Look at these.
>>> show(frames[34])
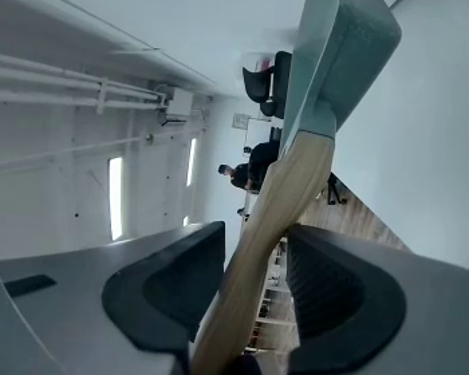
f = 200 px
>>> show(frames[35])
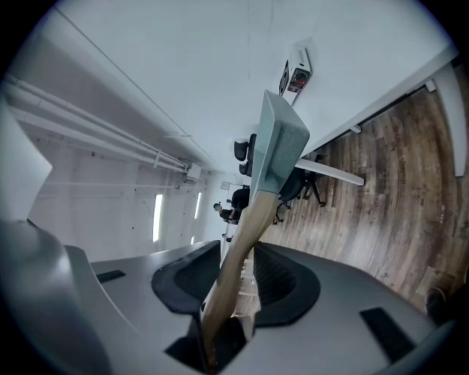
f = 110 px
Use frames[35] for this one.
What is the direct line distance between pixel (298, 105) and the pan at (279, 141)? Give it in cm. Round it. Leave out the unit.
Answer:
63
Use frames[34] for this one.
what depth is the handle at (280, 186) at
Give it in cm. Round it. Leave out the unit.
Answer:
10
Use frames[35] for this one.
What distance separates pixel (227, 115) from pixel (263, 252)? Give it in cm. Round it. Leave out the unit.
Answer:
144
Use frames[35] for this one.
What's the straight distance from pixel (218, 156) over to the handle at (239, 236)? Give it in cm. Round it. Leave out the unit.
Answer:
333
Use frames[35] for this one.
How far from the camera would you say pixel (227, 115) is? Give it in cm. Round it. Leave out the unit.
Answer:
120
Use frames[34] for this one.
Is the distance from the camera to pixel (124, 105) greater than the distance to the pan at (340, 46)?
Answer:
yes
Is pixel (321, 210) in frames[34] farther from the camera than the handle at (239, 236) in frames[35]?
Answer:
yes
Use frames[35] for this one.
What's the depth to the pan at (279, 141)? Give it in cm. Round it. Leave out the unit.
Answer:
8
